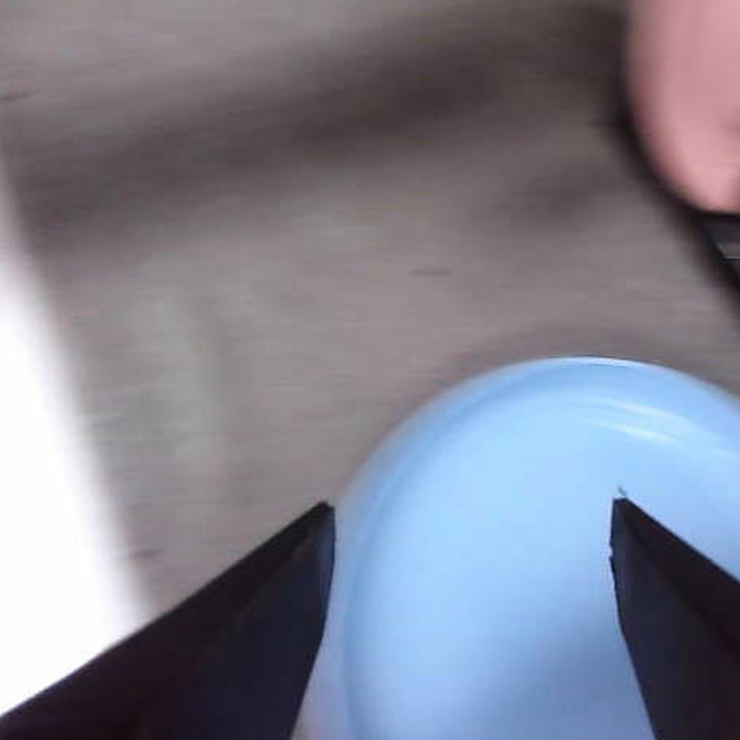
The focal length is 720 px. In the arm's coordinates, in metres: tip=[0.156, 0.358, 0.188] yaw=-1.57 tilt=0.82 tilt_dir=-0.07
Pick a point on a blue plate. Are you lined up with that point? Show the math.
Blue plate: pixel (588, 453)
Where the gripper would land if lowered vertically: (437, 619)
Error right in the image ~ 0.063 m
Error up in the image ~ 0.067 m
Image right, in the arm's axes = (cos(yaw), sin(yaw)) = (cos(-1.57), sin(-1.57)) = (0.001, -1.000)
Image up, in the arm's axes = (-sin(yaw), cos(yaw)) = (1.000, 0.001)
Move = error right * image right + error up * image up = 0.063 * (0.001, -1.000) + 0.067 * (1.000, 0.001) = (0.067, -0.063) m
New position = tip + move = (0.156, 0.358) + (0.067, -0.063) = (0.223, 0.295) m
Length of the move = sqrt(0.067**2 + (-0.063)**2) = 0.092 m
Lined up (within 0.02 m)? 0.092 >= 0.02, so no
